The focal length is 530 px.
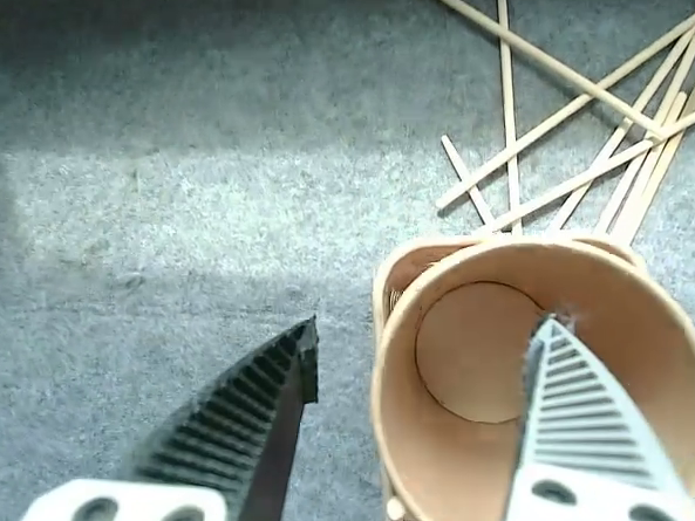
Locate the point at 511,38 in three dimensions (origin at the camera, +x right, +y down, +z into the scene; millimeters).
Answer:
(98, -133, 317)

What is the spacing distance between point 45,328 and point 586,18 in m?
0.379

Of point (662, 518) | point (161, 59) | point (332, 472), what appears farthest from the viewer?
point (161, 59)

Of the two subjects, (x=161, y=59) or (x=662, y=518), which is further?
(x=161, y=59)

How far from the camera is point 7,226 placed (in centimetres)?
34.3

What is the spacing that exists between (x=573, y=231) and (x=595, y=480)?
0.802 ft

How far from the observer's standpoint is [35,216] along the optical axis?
0.341 meters

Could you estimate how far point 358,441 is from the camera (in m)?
0.297

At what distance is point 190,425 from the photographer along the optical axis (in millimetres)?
95

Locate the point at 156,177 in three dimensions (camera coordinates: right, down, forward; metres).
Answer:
(-0.121, -0.053, 0.334)

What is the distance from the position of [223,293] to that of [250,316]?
0.073 ft

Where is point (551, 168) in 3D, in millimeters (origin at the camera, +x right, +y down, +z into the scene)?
(117, -53, 304)

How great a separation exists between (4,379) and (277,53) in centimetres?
26.6

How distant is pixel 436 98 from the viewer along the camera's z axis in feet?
1.045

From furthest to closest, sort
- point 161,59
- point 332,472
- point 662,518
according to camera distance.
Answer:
point 161,59
point 332,472
point 662,518

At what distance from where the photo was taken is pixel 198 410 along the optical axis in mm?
98

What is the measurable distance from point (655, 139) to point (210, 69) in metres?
0.270

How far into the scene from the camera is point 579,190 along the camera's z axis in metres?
0.299

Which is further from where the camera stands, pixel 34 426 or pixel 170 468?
pixel 34 426

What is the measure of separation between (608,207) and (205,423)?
0.884 ft

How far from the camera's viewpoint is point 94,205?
33.7cm

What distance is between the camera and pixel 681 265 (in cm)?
28.8
